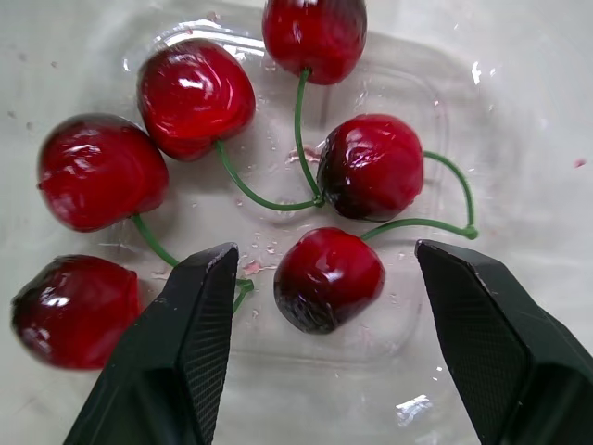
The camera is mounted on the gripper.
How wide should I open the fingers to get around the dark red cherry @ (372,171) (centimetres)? about 2.9 cm
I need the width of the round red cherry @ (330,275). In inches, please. about 1.2 in
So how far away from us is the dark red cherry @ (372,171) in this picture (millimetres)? about 97 mm
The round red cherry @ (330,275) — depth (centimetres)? about 9.2 cm
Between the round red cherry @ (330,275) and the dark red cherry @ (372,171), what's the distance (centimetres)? about 3.0 cm
